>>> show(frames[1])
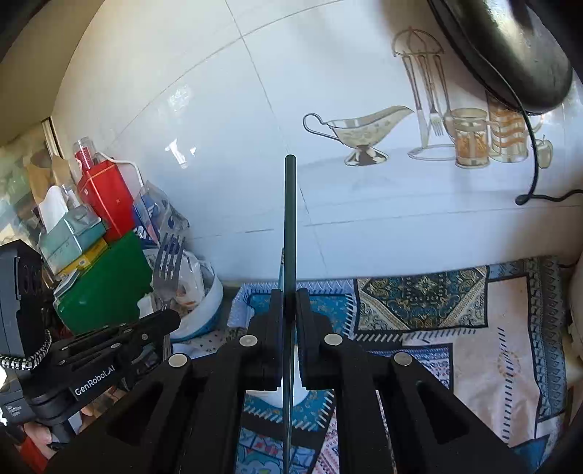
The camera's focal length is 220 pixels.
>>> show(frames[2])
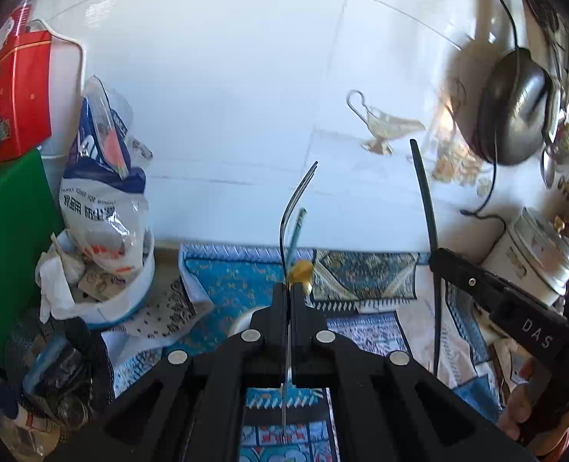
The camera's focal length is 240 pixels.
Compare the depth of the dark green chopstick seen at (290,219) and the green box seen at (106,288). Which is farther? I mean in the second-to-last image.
As for the dark green chopstick seen at (290,219) and the green box seen at (106,288), the farther away is the green box.
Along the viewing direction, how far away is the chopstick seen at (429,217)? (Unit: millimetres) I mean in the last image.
The range from the camera to the chopstick seen at (429,217) is 155 mm.
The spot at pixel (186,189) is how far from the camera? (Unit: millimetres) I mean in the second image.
The camera is separated from the spot at pixel (186,189) by 326 mm.
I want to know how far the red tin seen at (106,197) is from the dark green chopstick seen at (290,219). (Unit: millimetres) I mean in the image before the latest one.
Going straight from the red tin seen at (106,197) to the dark green chopstick seen at (290,219) covers 503 mm.
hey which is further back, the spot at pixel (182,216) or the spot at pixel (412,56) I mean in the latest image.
As for the spot at pixel (182,216) and the spot at pixel (412,56), the farther away is the spot at pixel (182,216).
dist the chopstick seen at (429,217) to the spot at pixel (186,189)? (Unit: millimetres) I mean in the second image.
The direct distance between the chopstick seen at (429,217) and the spot at pixel (186,189) works out to 311 mm.
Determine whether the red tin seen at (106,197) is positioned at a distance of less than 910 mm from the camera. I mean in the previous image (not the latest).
yes
